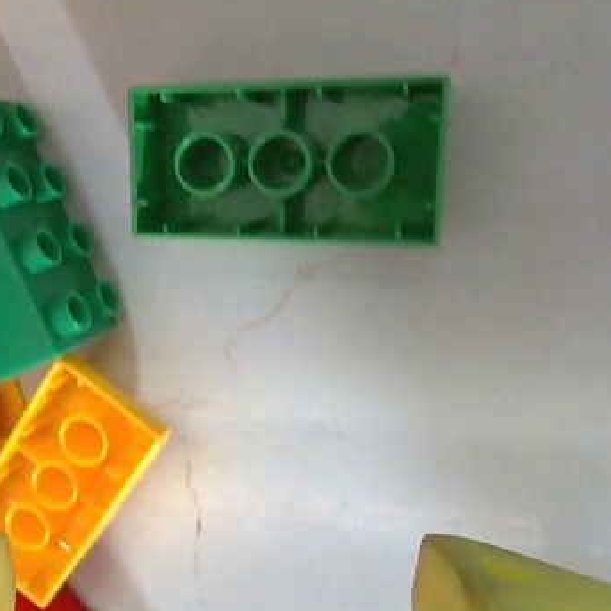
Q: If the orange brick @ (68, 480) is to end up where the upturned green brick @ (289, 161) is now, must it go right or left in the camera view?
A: right
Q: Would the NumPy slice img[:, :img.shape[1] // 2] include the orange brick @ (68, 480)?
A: yes
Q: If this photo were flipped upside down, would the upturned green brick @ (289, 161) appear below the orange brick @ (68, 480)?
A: yes
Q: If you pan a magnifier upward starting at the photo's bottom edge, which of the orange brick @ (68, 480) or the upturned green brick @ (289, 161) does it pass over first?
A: the orange brick
